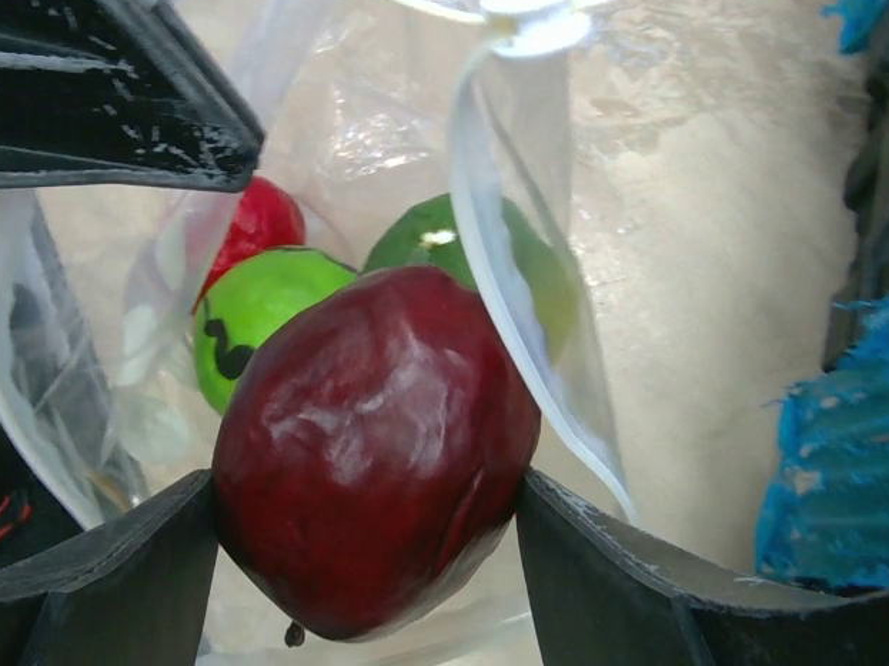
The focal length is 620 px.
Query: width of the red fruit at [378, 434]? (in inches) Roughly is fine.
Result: Looks like 3 inches.
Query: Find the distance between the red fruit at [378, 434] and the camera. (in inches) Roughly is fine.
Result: I'd estimate 5 inches.
